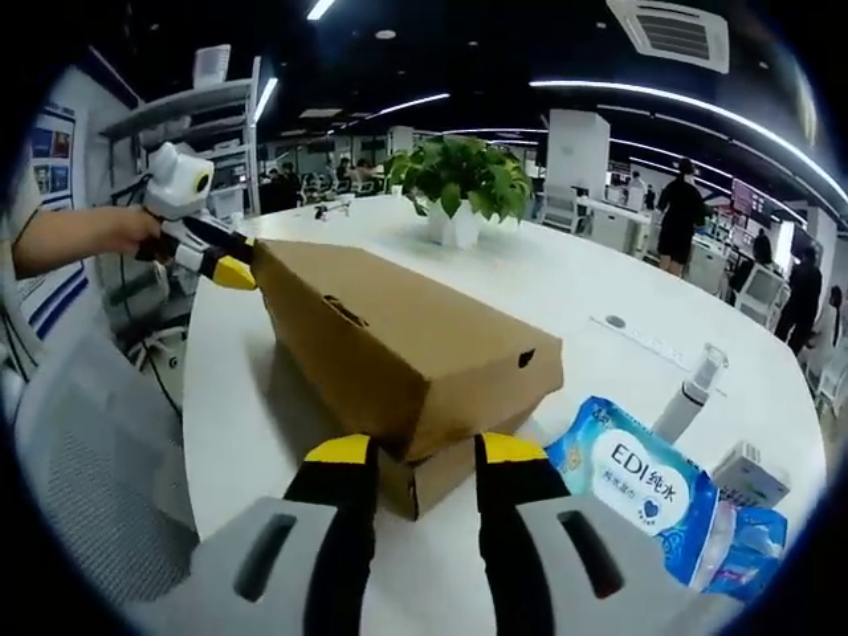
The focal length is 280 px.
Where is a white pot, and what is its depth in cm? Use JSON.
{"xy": [457, 232], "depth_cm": 68.2}
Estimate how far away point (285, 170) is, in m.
5.219
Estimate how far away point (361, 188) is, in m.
5.308
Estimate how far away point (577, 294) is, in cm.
48.1
